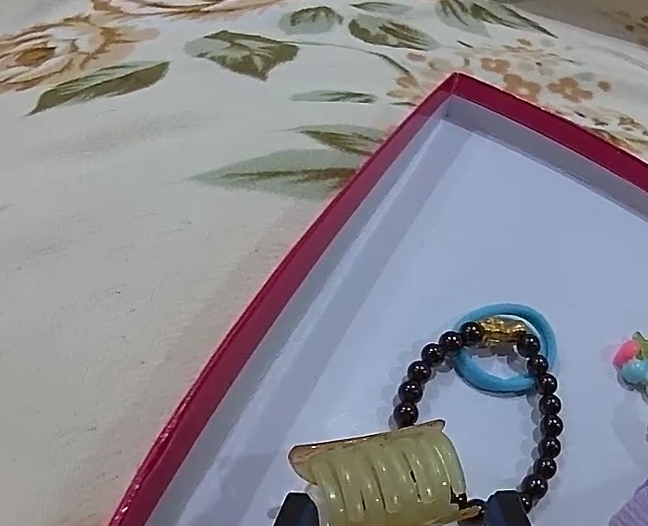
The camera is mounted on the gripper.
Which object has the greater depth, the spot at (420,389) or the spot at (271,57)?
The spot at (271,57).
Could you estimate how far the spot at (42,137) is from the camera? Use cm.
27.2 cm.
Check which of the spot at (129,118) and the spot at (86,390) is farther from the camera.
The spot at (129,118).
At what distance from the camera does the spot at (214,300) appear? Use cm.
18.8 cm.
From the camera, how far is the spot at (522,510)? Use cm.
9.7 cm.
